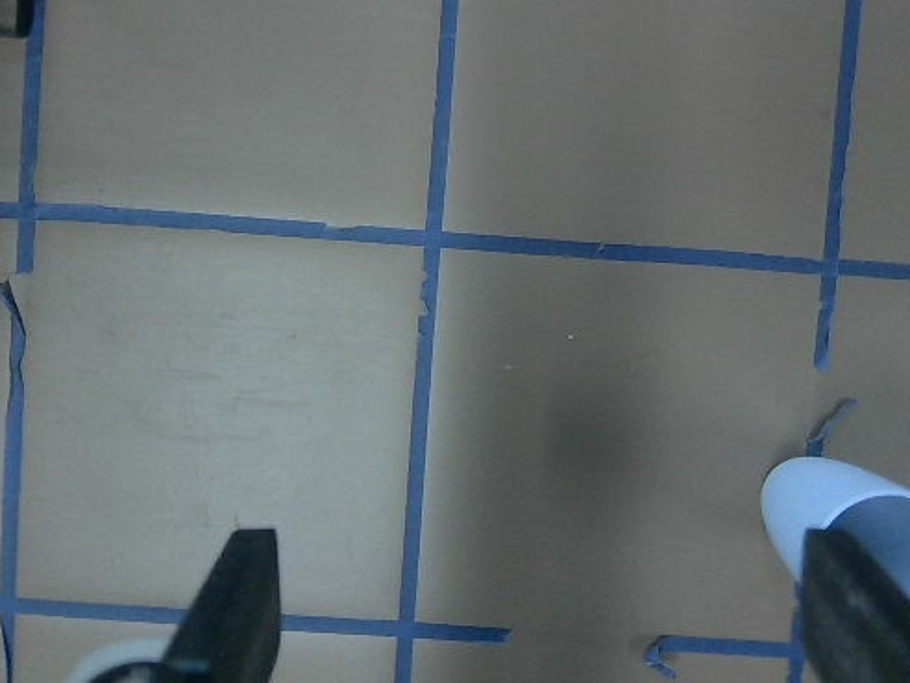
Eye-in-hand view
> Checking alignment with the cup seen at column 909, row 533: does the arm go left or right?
right
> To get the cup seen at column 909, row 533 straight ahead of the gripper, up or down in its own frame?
down
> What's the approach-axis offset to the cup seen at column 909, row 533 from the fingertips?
roughly 30.5 cm
